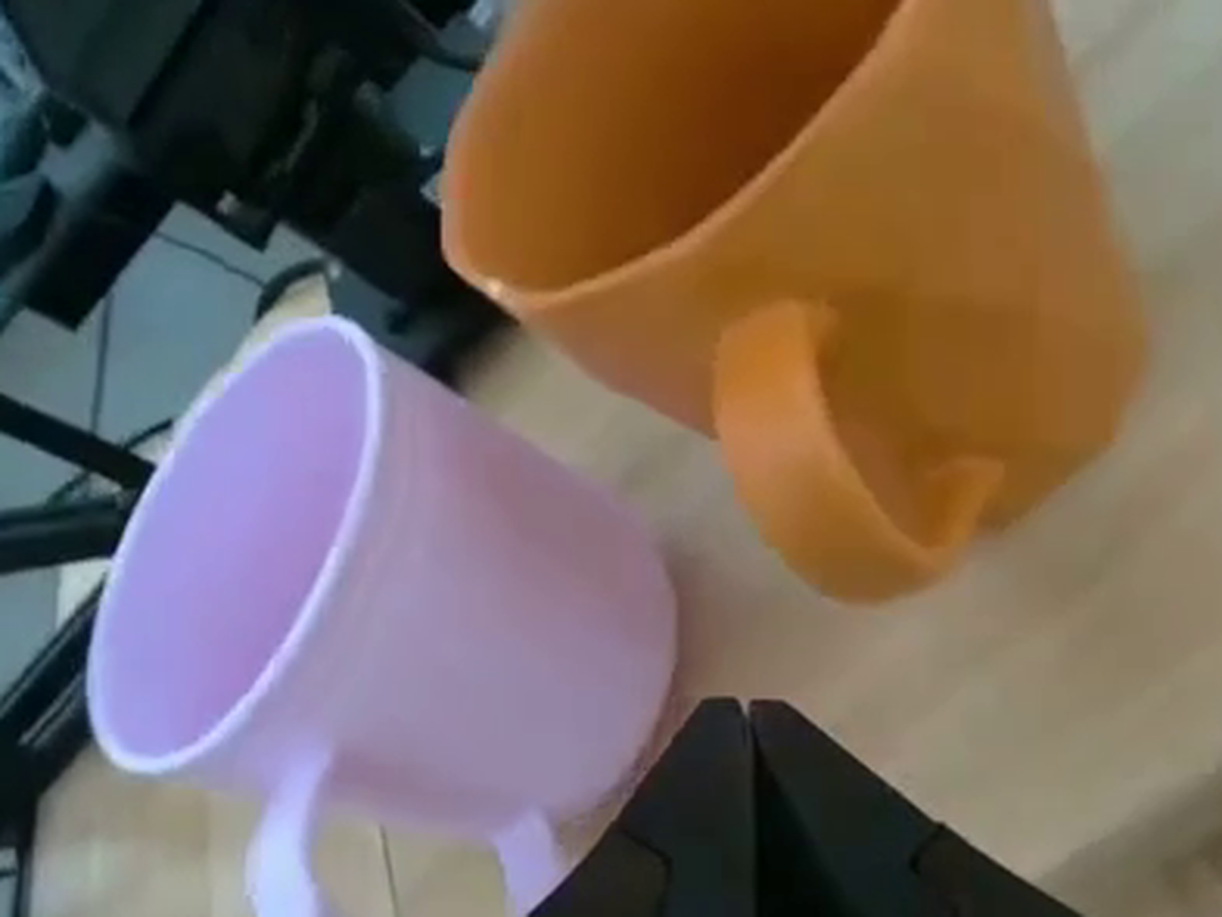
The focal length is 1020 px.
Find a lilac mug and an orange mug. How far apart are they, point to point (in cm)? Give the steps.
Lilac mug: pixel (393, 623), depth ≈ 15.9 cm
Orange mug: pixel (828, 219), depth ≈ 12.0 cm
Gap across the image ≈ 8.0 cm
Depth gap = 15.9 - 12.0 = 3.9 cm
Distance = √(gap across the image² + depth gap²) = √(8.0² + 3.9²) = 8.9 cm
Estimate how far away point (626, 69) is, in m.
0.178
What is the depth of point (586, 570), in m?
0.199
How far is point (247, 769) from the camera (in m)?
0.158
